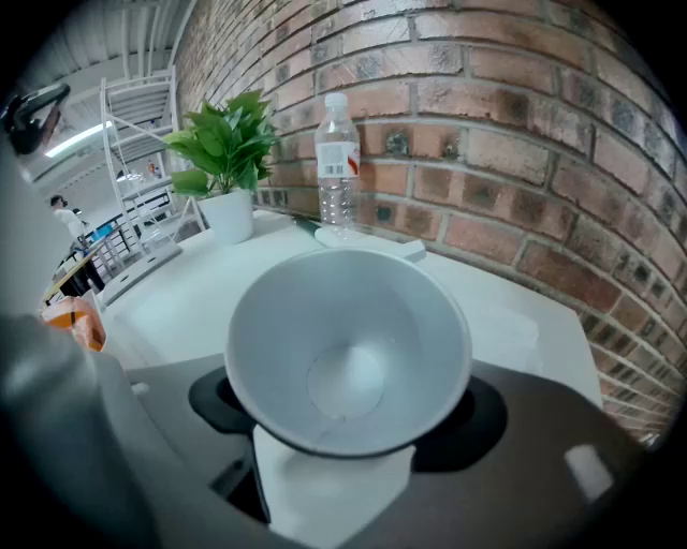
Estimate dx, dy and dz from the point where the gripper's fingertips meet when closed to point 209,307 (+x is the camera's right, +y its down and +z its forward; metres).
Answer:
(-0.147, -0.013, 0.046)

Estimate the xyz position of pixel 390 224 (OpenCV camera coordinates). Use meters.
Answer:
(0.076, -0.079, 0.257)

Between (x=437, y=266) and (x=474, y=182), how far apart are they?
120mm

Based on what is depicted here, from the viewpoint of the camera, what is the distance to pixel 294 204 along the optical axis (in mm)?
374

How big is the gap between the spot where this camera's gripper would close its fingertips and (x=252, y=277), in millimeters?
150

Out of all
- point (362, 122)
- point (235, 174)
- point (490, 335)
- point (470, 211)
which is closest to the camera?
point (490, 335)

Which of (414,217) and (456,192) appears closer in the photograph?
(456,192)

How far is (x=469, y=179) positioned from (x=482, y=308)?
0.156 meters

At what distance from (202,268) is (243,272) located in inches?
3.74

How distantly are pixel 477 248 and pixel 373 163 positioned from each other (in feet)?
0.652

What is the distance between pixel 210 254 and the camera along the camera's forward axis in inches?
9.96

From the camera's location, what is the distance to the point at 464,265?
20.3cm

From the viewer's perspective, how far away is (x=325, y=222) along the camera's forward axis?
9.88 inches

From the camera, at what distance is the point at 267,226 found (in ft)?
1.133

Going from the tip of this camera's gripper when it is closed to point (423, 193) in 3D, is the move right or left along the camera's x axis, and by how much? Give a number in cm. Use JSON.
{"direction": "right", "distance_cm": 11.9}

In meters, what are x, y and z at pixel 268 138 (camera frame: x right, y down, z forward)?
(-0.113, -0.201, 0.190)

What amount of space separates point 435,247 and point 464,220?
2.30 inches

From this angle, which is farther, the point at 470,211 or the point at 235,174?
the point at 235,174

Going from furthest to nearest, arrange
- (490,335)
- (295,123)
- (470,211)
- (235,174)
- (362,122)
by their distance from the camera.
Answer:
1. (295,123)
2. (235,174)
3. (362,122)
4. (470,211)
5. (490,335)

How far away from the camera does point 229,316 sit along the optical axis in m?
0.143

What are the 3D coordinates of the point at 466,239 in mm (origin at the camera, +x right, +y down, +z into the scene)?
(171, -46, 194)

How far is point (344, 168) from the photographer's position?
197 mm

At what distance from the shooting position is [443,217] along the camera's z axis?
0.200m

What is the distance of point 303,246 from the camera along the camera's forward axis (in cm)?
25.5

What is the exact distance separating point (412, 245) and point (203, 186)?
1.217ft

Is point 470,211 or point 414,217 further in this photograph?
point 414,217
